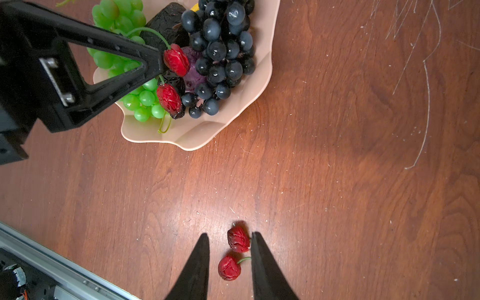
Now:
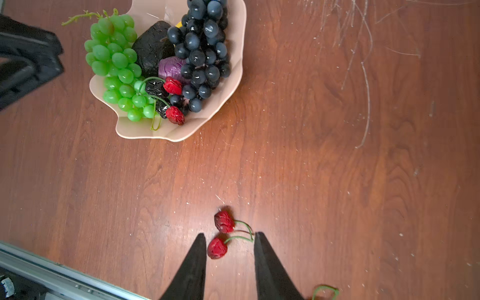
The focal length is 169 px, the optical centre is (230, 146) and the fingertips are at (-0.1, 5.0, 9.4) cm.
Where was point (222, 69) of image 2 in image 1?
[245, 65]
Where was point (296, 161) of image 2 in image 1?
[327, 178]
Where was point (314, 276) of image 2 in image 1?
out of view
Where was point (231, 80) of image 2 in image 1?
[255, 79]
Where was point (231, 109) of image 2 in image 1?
[252, 111]
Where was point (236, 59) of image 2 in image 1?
[263, 52]
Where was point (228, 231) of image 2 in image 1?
[243, 251]
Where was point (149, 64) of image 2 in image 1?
[159, 55]
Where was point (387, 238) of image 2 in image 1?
[437, 282]
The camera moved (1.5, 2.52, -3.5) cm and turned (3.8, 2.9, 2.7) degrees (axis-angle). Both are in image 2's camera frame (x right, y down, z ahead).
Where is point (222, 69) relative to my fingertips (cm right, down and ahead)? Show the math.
In image 1: (245, 65)
Lens distortion: small
Without the rotation = (245, 65) rotated by (-3.8, -2.9, -2.7) degrees = (233, 78)
Shift in x = 233 - 222 = 11 px
Pixels from centre = 233 - 230 = 3 px
Depth = (focal length × move right - pixels from centre × move ahead) / shift = (169 × 1.5 - 3 × (-3.5)) / 11 = (253.5 - (-10.5)) / 11 = 264 / 11 = 24.0 cm
Right of the camera ≈ -1.1 cm
Down from the camera ≈ -10.2 cm
From the fingertips = (right, down, depth) - fingertips = (-1.1, -10.2, 24.0) - (-0.1, 5.0, 9.4) = (-1.0, -15.2, 14.6) cm
Would closing now pinch that exact spot? no
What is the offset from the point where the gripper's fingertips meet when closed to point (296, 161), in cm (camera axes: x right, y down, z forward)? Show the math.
In image 1: (327, 178)
Lens distortion: small
Without the rotation = (327, 178) rotated by (-3.8, -2.9, -2.7) degrees = (319, 184)
Shift in x = 319 - 296 = 23 px
Pixels from centre = 319 - 230 = 89 px
Depth = (focal length × move right - pixels from centre × move ahead) / shift = (169 × 1.5 - 89 × (-3.5)) / 23 = (253.5 - (-311.5)) / 23 = 565 / 23 = 24.6 cm
Right of the camera = (x - centre x) × depth / focal length = (296 - 230) × 24.6 / 169 = 9.6 cm
Down from the camera = (y - centre y) × depth / focal length = (161 - 146) × 24.6 / 169 = 2.2 cm
From the fingertips = (right, down, depth) - fingertips = (9.6, 2.2, 24.6) - (-0.1, 5.0, 9.4) = (9.7, -2.8, 15.2) cm
Would closing now pinch that exact spot? no
